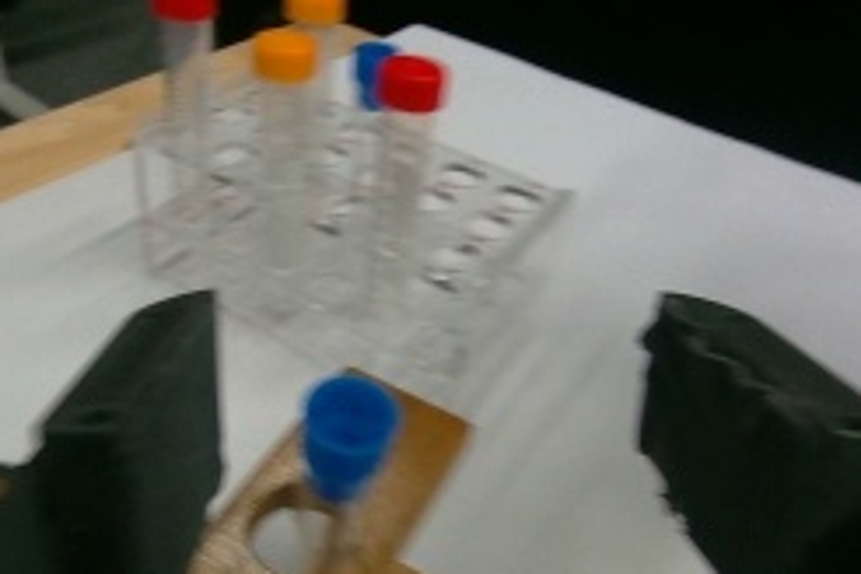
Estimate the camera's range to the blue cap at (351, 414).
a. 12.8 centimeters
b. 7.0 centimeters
a.

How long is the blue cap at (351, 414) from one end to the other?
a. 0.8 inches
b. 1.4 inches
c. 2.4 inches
a.

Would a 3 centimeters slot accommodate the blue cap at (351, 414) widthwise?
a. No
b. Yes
b.

